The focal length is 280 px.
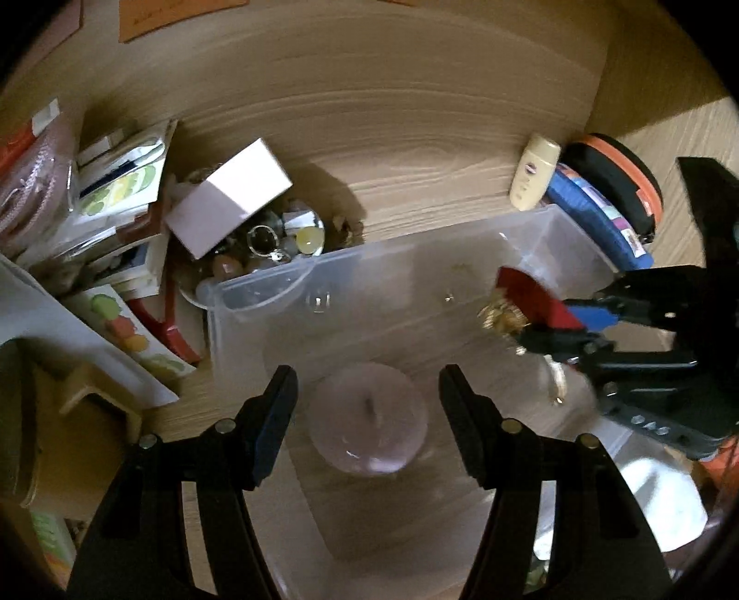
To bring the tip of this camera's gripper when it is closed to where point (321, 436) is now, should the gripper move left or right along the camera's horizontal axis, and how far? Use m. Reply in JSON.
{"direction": "left", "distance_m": 0.022}

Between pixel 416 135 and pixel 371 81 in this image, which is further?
pixel 416 135

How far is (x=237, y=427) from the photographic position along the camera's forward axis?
0.234ft

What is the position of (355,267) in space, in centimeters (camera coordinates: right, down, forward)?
(-0.7, -1.8, 15.6)

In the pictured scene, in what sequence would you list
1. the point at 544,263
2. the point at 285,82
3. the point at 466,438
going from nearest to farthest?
the point at 466,438
the point at 285,82
the point at 544,263

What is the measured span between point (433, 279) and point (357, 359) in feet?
0.27

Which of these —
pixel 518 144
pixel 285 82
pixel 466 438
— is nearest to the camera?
pixel 466 438

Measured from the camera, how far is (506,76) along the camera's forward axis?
19.1 centimetres

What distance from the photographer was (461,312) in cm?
21.2

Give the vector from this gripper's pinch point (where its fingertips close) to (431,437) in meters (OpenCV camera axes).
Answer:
(0.039, 0.051, 0.028)

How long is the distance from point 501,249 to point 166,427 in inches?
11.32

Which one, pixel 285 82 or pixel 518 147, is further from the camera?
pixel 518 147

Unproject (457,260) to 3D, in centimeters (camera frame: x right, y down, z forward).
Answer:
(6.4, -2.8, 19.7)

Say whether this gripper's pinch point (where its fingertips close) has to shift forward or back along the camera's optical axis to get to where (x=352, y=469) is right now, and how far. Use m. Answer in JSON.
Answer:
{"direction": "back", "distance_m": 0.018}

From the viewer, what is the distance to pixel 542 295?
140mm

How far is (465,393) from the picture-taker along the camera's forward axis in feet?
0.30

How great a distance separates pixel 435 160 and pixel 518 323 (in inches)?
7.38

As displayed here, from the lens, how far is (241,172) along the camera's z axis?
12.6 centimetres

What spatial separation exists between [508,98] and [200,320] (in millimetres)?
350

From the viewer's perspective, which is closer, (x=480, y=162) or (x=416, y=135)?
(x=416, y=135)

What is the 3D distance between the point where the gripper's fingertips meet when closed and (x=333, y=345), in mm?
66

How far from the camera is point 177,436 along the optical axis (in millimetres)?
144

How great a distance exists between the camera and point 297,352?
0.614 ft

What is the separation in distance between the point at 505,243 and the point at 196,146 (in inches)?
9.65

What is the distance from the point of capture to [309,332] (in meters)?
0.19

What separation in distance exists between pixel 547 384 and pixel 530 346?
63mm

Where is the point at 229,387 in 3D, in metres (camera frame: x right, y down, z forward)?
(-0.057, 0.036, 0.103)
